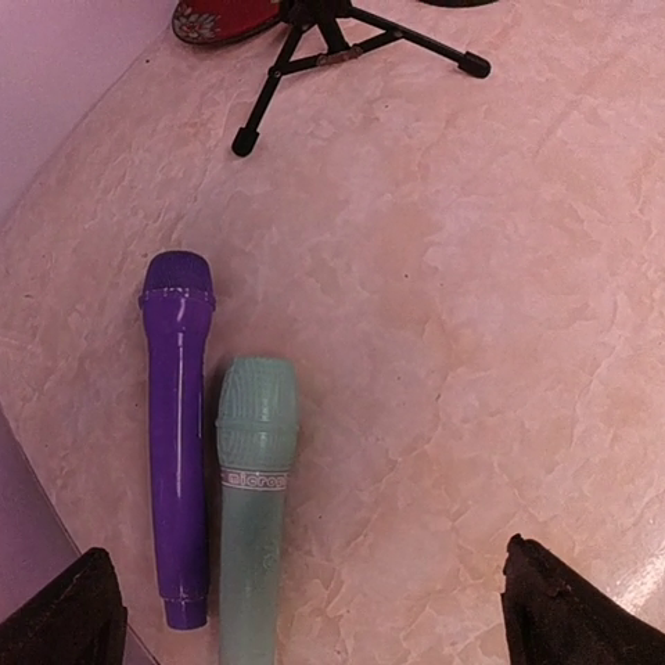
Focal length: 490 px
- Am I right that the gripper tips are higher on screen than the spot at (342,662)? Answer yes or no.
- yes
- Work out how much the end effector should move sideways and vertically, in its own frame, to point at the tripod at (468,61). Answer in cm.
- 11.1 centimetres to the right / 12.7 centimetres up
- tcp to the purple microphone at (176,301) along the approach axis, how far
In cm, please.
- 19.9 centimetres
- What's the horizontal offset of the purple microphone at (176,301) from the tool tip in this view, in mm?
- 76 millimetres to the left
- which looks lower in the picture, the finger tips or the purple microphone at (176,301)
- the finger tips
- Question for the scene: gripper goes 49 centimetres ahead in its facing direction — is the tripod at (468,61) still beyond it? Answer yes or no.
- no
